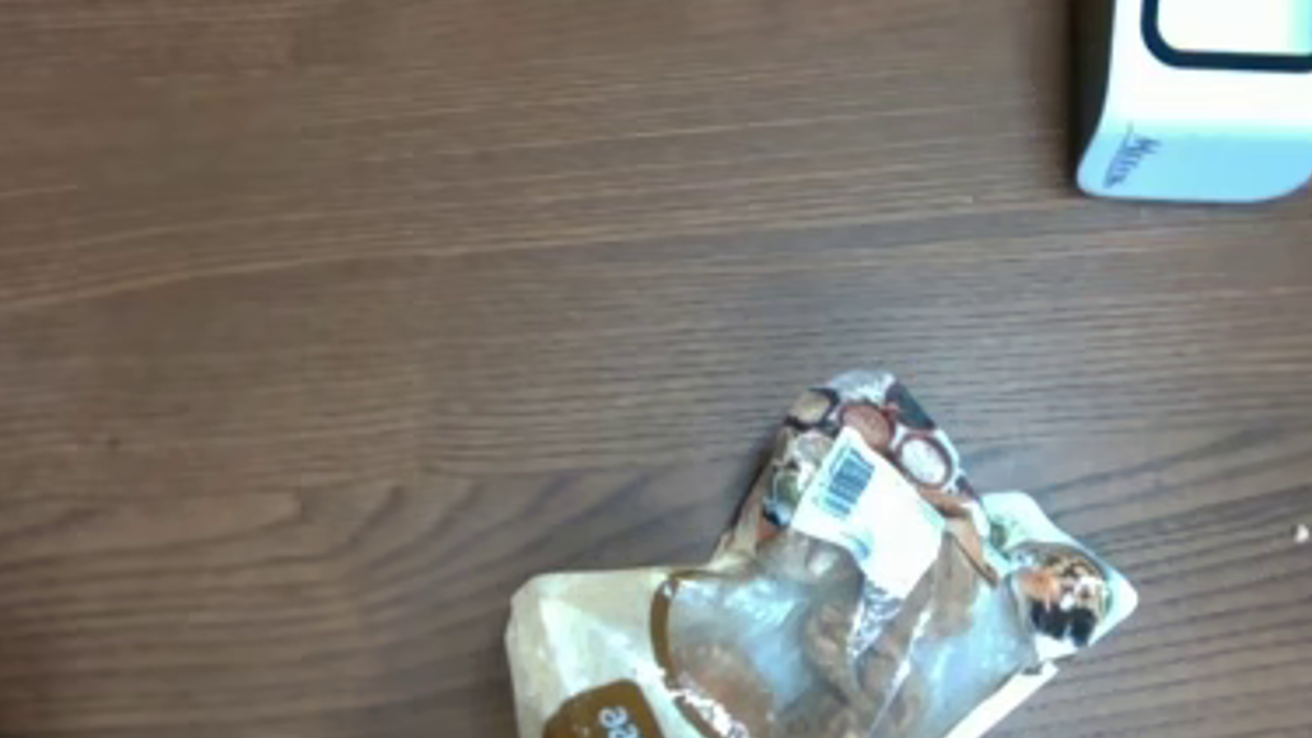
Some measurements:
Query: I need the width of the white label. [centimetres] Just the number.
Result: 3.0
Query: Give me the longest visible dimension of the white label. [centimetres] Just the number.
Result: 4.8
Query: Where along the depth axis is the white label, counting from the camera, in centimetres? Just the number.
Result: 37.8
